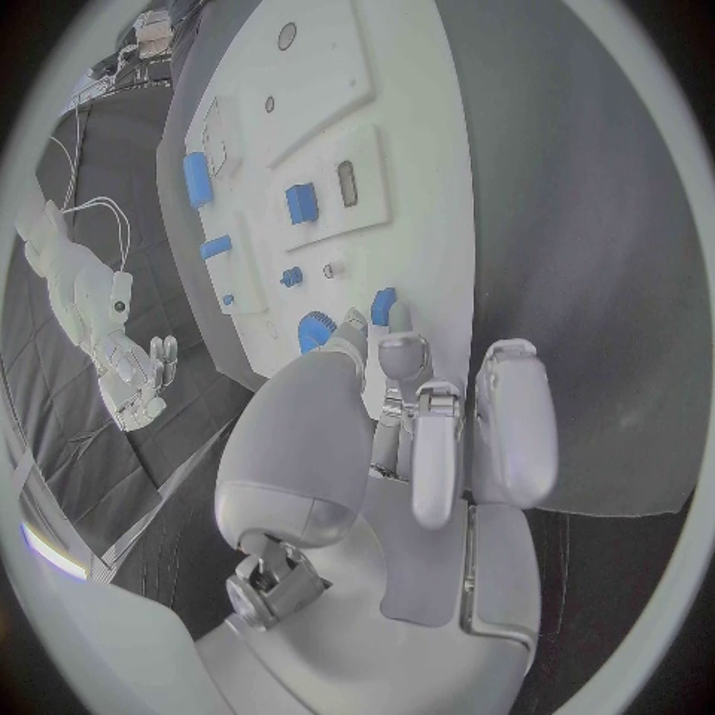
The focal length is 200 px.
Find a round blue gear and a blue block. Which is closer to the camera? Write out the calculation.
Round blue gear: at (316, 328), depth ≈ 18.6 cm
Blue block: at (301, 197), depth ≈ 12.5 cm
Comparison: 12.5 < 18.6
Closer: blue block
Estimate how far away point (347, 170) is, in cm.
11.2
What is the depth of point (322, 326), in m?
0.182
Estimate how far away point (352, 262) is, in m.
0.154
